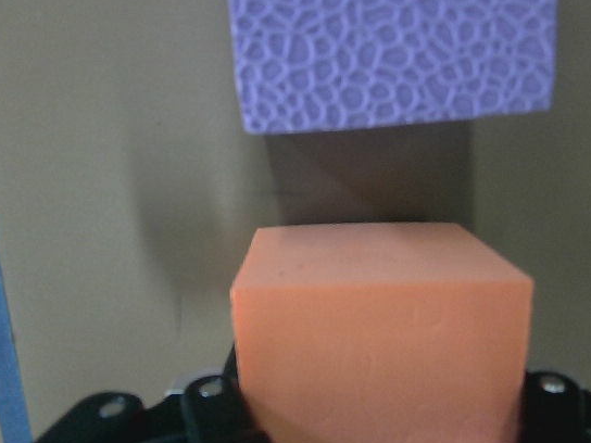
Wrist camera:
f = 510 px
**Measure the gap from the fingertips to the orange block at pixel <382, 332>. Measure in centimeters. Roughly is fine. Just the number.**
5

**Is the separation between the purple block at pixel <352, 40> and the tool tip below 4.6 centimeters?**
no

